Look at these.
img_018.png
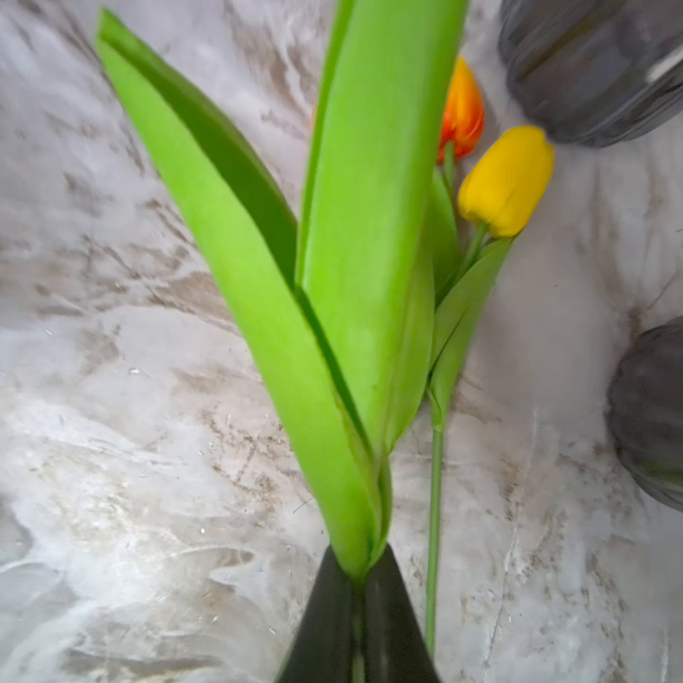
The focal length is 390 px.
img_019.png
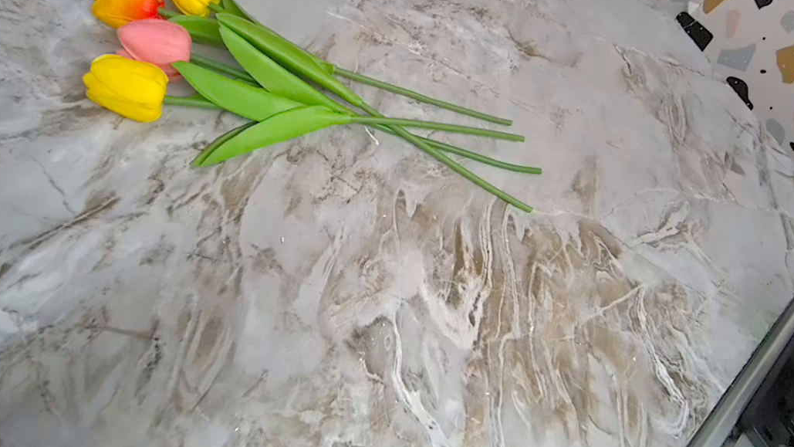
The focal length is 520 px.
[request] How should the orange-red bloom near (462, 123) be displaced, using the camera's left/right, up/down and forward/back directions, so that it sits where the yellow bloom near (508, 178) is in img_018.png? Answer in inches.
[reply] right 0.7 in, down 1.0 in, back 0.2 in
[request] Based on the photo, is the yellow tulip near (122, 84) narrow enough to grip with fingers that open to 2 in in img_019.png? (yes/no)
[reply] yes
